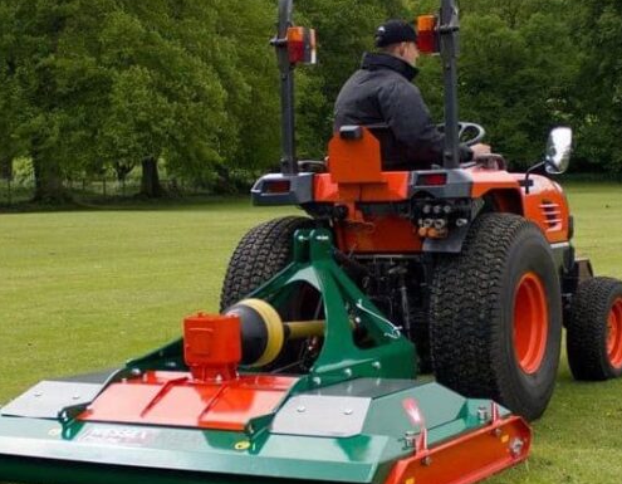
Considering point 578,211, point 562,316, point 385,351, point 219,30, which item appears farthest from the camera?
point 219,30

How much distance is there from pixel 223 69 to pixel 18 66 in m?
7.93

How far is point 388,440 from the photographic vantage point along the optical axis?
5.16m

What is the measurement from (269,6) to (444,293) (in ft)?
167

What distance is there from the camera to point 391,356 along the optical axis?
6470 millimetres

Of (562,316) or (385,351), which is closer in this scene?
(385,351)

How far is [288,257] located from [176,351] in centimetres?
118

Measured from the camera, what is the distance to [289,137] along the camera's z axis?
773 cm

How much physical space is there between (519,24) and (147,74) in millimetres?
31374

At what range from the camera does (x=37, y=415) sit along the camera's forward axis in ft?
19.3

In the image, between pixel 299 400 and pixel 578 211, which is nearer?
pixel 299 400

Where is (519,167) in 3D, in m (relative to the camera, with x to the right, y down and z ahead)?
(9.53, -3.39, 58.74)

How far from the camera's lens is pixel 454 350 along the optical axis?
652 centimetres

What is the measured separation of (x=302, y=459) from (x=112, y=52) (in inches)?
1602

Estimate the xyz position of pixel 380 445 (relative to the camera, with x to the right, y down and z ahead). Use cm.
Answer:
(28, 82, 512)

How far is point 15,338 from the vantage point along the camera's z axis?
10.8 meters

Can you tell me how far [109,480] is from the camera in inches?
216

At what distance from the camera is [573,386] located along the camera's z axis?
831 centimetres

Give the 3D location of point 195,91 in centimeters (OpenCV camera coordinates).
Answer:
(-416, -543, 4605)

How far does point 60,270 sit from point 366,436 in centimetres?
1283

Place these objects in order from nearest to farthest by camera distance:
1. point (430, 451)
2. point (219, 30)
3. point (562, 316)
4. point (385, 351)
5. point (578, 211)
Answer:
1. point (430, 451)
2. point (385, 351)
3. point (562, 316)
4. point (578, 211)
5. point (219, 30)

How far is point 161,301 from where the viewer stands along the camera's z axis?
13.6 meters

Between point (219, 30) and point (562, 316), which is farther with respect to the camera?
point (219, 30)
